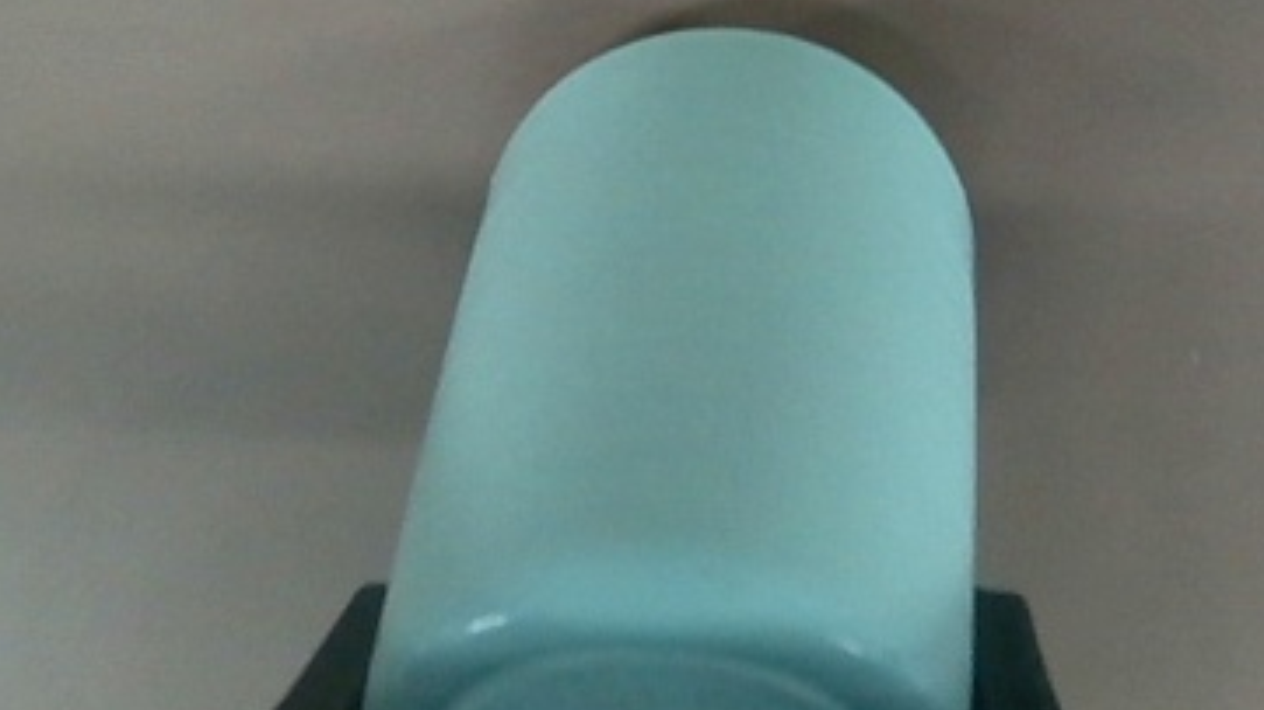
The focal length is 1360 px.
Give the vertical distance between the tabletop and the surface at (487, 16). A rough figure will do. 0cm
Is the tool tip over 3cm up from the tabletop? yes
